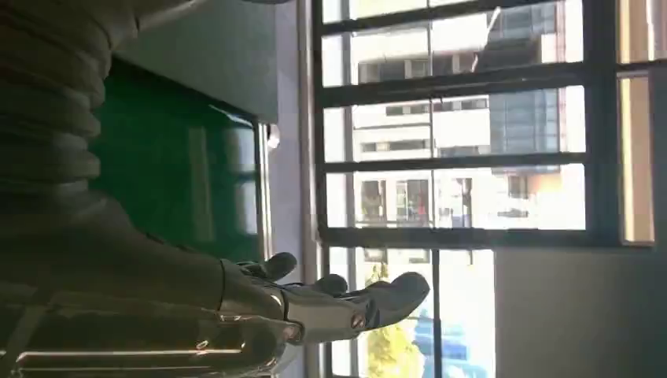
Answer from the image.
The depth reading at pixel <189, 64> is 17.0 inches.
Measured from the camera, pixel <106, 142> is 14.6 inches away.
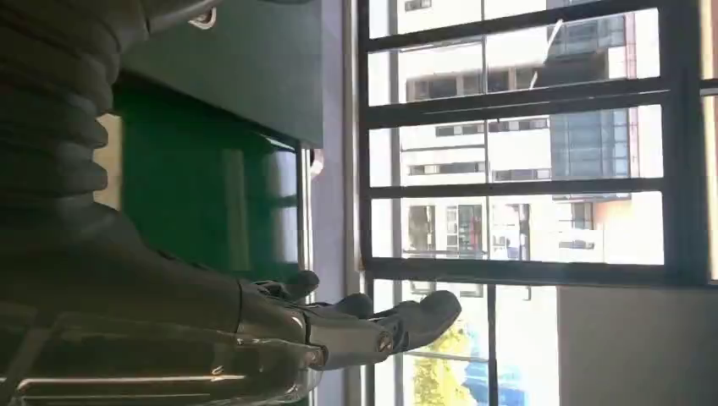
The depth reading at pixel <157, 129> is 15.2 inches.
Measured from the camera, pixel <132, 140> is 14.1 inches away.
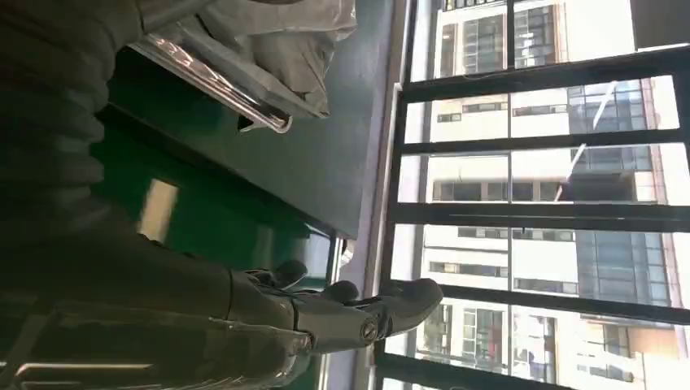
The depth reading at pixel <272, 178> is 17.6 inches.
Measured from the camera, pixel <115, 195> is 12.3 inches away.
